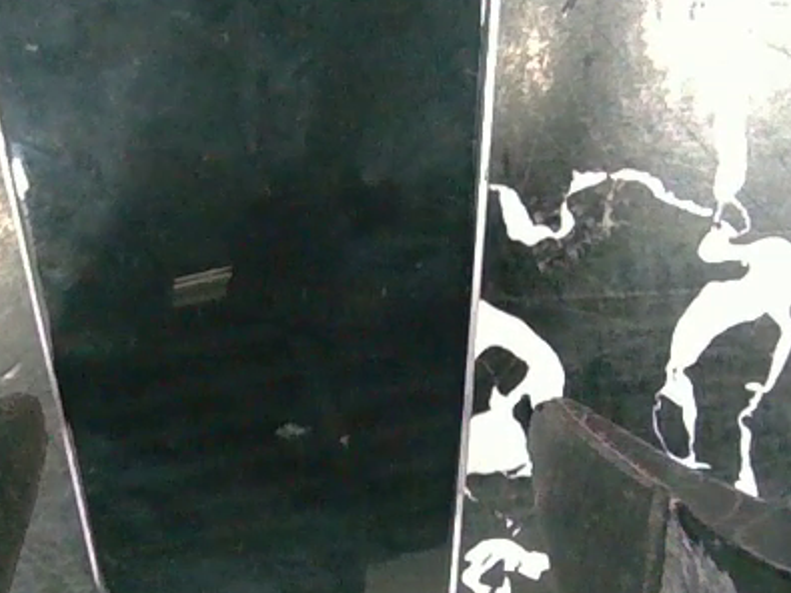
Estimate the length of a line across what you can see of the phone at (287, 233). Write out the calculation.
Actual size ≈ 7.5 cm
Opposite edges: (25, 233), (481, 233)
Apparent size = 481 - 25 = 456 px
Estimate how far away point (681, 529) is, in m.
0.09
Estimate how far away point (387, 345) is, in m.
0.15
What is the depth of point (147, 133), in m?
0.13
